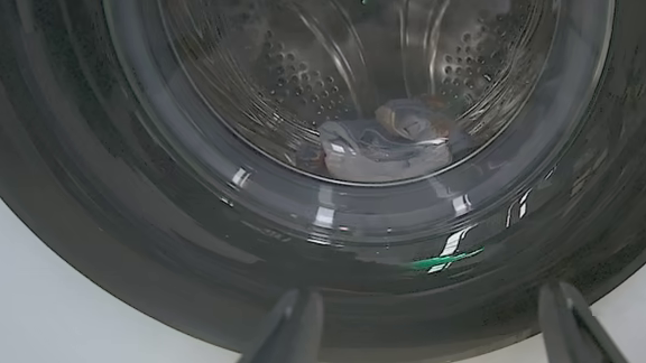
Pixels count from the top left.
[request] Which one is farther, camera-wise: the spot at (264, 186) or the spot at (615, 205)?
[reply] the spot at (264, 186)
[request] Which sits in front relative to the camera, the spot at (572, 9) or the spot at (134, 210)?
[reply] the spot at (572, 9)
[request] distance camera the spot at (108, 35)
I need it in inches.
[reply] 13.5 in
[request] Say whether the spot at (486, 304) is located less than 30 in from the camera that shot this. Reply YES or NO.
[reply] YES
[request] Determine whether the spot at (426, 229) is positioned at a distance of less than 38 in from the camera. Reply YES or NO.
[reply] YES
[request] The spot at (134, 210) and the spot at (108, 35): distance? I need it in inches.
[reply] 4.1 in
